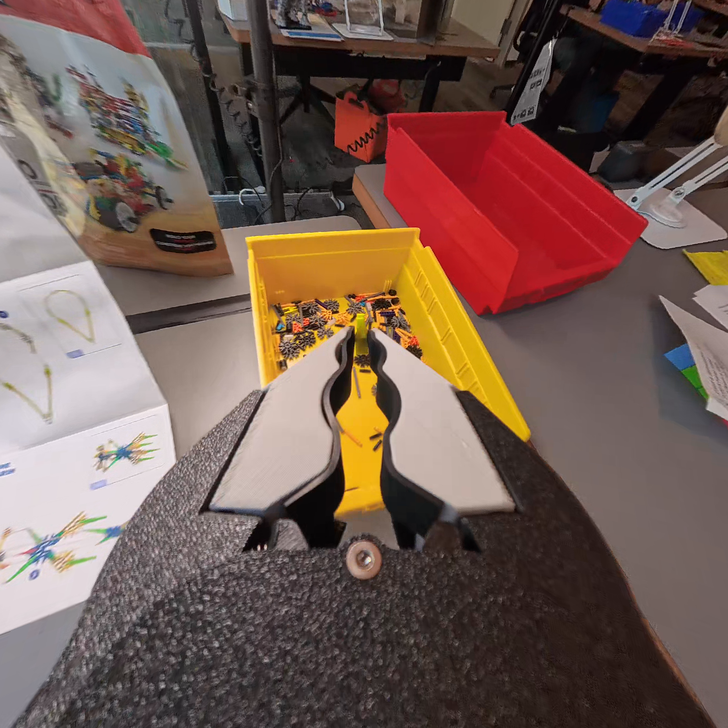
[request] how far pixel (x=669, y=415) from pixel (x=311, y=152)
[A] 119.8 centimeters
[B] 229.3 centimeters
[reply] [B]
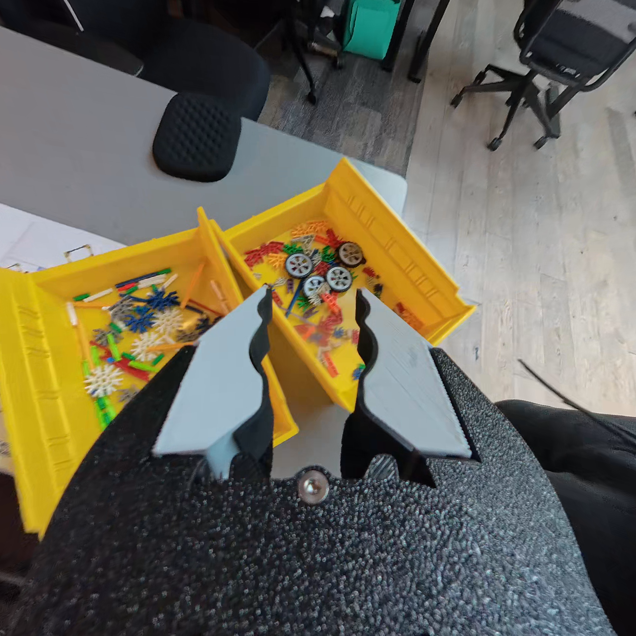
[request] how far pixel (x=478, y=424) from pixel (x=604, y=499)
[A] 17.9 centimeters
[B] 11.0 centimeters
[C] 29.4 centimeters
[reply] [C]
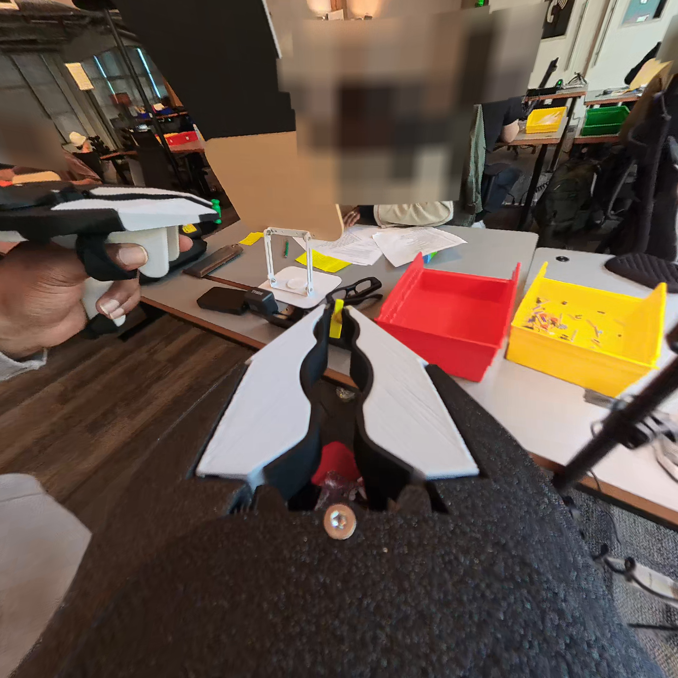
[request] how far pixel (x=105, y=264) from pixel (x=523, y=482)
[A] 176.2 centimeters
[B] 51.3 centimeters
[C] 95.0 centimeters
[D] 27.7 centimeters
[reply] [D]
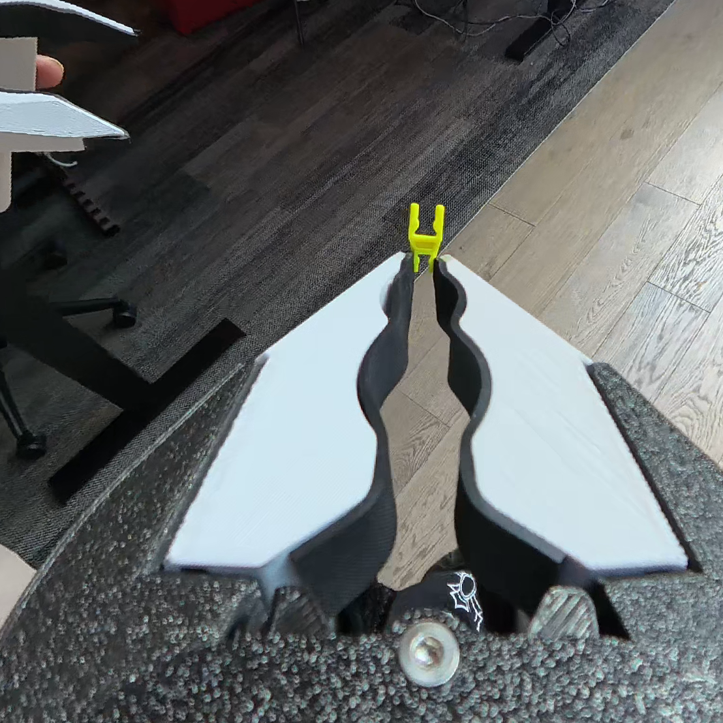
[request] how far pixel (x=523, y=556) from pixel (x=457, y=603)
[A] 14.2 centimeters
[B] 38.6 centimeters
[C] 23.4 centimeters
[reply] [B]
